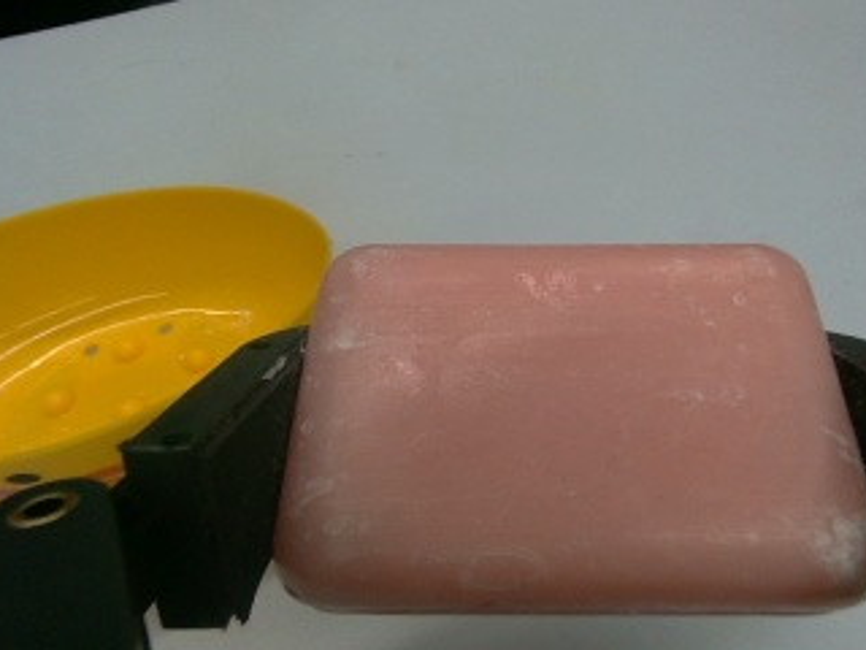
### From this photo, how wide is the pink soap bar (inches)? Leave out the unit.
1.9

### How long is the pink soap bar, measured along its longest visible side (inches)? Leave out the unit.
2.8

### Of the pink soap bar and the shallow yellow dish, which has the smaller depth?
pink soap bar

